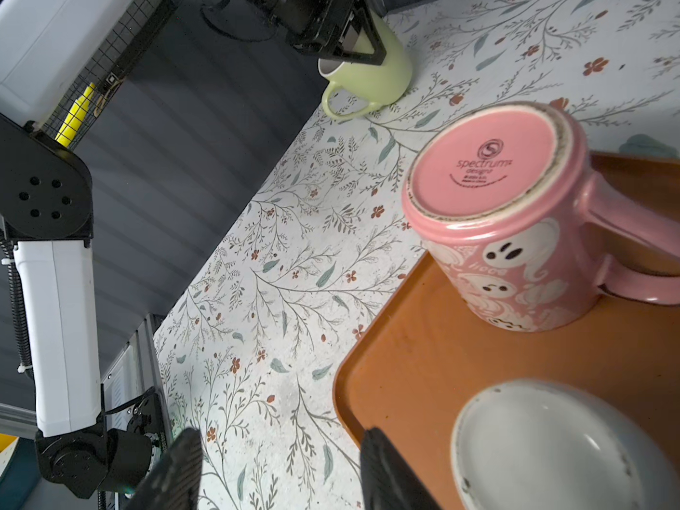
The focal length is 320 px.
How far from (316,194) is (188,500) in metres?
0.429

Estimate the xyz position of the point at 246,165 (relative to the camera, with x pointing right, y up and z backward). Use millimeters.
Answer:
(-195, 174, -646)

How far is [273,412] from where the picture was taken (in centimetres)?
32.9

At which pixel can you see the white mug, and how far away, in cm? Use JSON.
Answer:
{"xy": [547, 458], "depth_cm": 12.7}

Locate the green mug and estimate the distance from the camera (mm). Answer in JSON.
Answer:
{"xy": [381, 73], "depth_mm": 422}

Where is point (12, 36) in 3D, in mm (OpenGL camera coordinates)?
(-236, 149, -197)

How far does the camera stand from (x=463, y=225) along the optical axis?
0.173m

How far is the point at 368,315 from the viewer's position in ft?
1.070

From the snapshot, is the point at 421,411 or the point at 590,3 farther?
the point at 590,3

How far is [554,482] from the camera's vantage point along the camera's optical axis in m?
0.123

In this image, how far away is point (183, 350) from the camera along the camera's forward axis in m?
0.478

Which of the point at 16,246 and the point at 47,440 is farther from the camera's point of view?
the point at 47,440

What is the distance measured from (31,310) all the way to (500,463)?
0.352m

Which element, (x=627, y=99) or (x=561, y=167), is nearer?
(x=561, y=167)

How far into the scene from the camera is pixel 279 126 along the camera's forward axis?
65.8 cm

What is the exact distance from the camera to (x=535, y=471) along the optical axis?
127 millimetres

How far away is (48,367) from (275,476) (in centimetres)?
23.8

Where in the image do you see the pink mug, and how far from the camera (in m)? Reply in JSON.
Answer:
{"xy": [501, 228], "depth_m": 0.166}

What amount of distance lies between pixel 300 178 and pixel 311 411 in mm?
336

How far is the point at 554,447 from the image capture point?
12.8 cm
